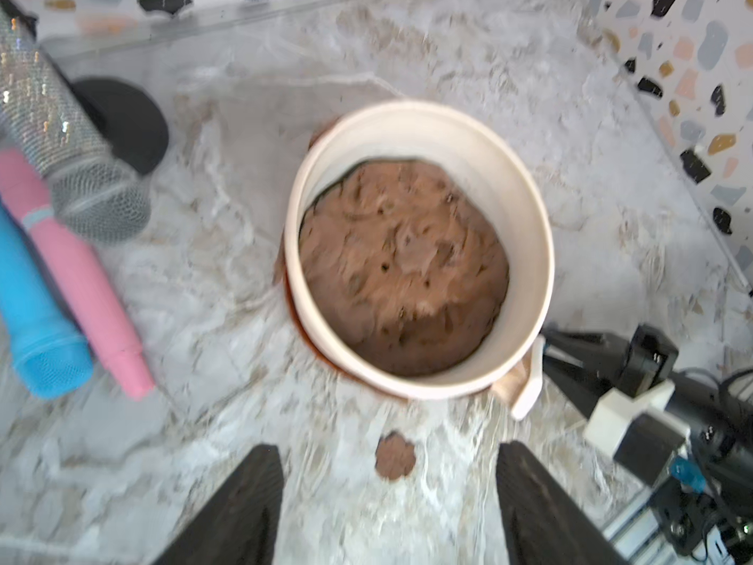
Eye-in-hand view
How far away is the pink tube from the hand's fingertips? 14.4 in
